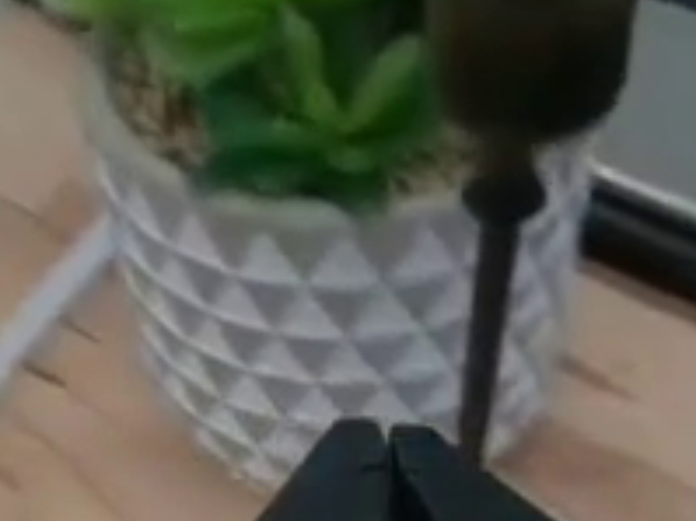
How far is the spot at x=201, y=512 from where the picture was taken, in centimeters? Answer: 33.5 cm from the camera.
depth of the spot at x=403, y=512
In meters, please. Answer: Roughly 0.084 m.
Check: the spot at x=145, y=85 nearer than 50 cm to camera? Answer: Yep.
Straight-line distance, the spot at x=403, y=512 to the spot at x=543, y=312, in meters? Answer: About 0.220 m, straight-line.
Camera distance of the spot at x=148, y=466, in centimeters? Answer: The spot at x=148, y=466 sits about 34.6 cm away.
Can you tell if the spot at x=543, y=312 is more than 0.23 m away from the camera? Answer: Yep.
